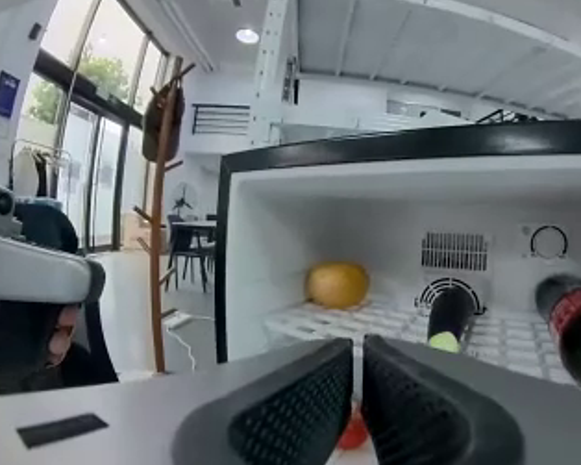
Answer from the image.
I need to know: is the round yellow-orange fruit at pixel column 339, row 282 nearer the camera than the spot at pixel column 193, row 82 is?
Yes

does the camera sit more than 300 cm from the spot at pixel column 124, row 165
Yes

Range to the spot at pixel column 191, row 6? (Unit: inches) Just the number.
160.3

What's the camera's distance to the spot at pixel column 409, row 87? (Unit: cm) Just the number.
117.8

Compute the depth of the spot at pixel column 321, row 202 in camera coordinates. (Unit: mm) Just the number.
383

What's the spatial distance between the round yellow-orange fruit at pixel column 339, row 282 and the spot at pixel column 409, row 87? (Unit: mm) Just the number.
1259

